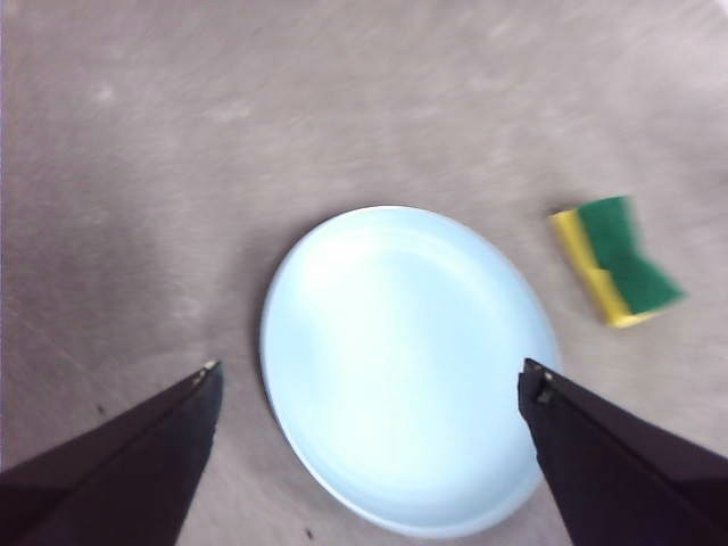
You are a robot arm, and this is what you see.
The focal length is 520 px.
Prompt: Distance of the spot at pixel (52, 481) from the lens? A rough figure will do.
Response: Depth: 0.06 m.

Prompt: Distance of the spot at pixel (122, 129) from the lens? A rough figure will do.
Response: Depth: 0.33 m.

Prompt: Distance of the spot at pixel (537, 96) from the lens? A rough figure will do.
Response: Depth: 0.51 m.

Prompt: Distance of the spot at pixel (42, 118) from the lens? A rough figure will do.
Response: Depth: 0.31 m.

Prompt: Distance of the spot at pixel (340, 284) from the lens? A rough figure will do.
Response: Depth: 0.34 m.

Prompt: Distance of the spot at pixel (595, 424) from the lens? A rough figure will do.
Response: Depth: 0.08 m.

